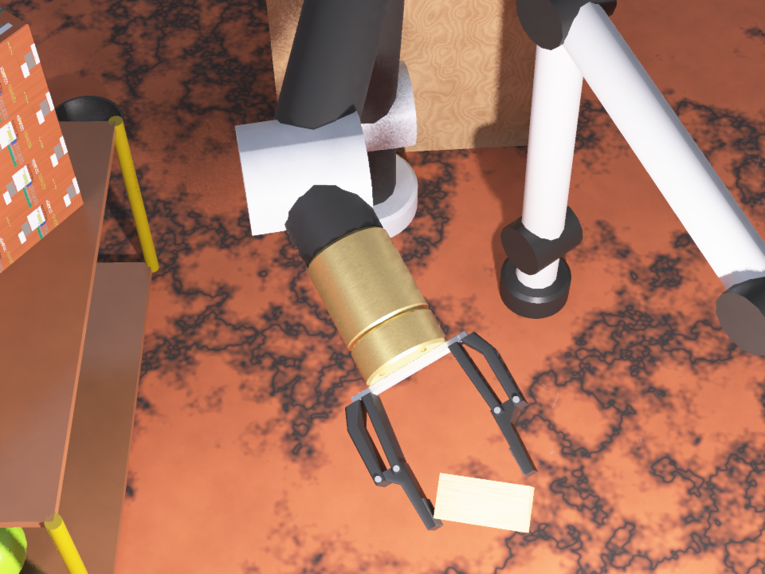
depth of point (574, 62)
Measure in feet.
Answer: 3.3
what is distance of the block at (484, 502) to the camera
Measure in feet.
Answer: 2.9
What's the camera's distance to point (440, 68) (feet)?
Answer: 4.4
How far from the camera would you say point (759, 536) is (feet)?
Answer: 3.8
What is the distance between the camera and point (402, 151) (feet)?
Answer: 4.7
What's the distance between point (402, 151) and the block at (484, 502) (feet)?
Answer: 2.0
Depth reading at point (552, 41) (feet)?
Answer: 3.3
